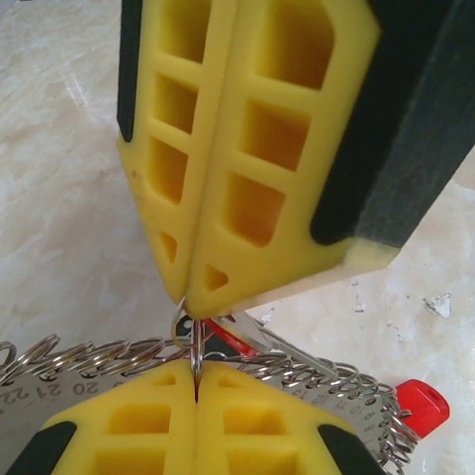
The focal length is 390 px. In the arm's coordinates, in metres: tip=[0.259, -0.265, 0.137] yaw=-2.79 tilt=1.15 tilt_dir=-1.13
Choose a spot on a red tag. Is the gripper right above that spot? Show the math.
Red tag: at (430, 416)
Where the gripper would land: (241, 470)
Offset right in the image ≈ 0.086 m
Offset up in the image ≈ 0.015 m
Image right, in the arm's axes = (cos(yaw), sin(yaw)) = (cos(-2.79), sin(-2.79)) = (-0.939, -0.344)
Image up, in the arm's axes = (-sin(yaw), cos(yaw)) = (0.344, -0.939)
Move = offset right × image right + offset up × image up = 0.086 × (-0.939, -0.344) + 0.015 × (0.344, -0.939) = (-0.076, -0.044) m
Target = tip + move = (0.259, -0.265) + (-0.076, -0.044) = (0.183, -0.309) m
Distance to move = √((-0.076)² + (-0.044)²) = 0.088 m
Lined up (within 0.02 m)? 0.088 ≥ 0.02, so no
